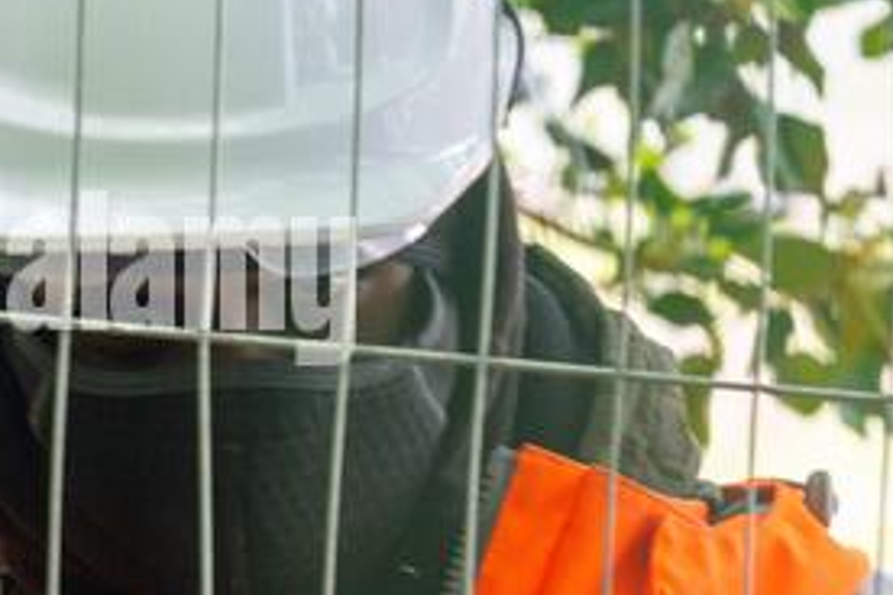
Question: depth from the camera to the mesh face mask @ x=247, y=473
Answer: 1.37 m

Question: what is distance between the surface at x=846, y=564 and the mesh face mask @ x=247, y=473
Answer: 0.26 m

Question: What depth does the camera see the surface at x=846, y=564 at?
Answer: 1.48 m

